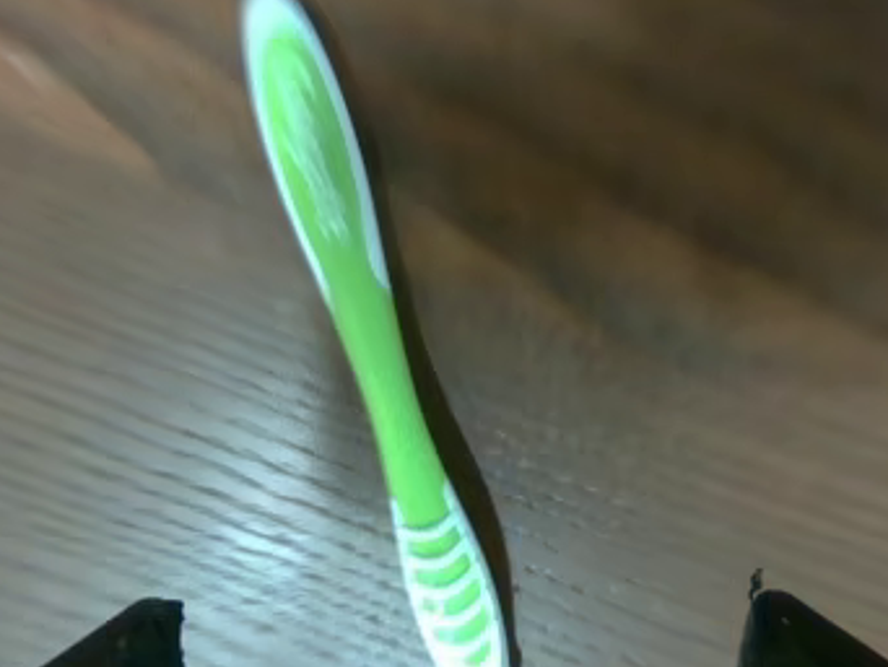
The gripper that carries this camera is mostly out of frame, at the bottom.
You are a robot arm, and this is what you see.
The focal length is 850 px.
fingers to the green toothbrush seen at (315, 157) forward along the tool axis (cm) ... 7
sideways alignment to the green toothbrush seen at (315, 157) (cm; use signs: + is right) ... -2
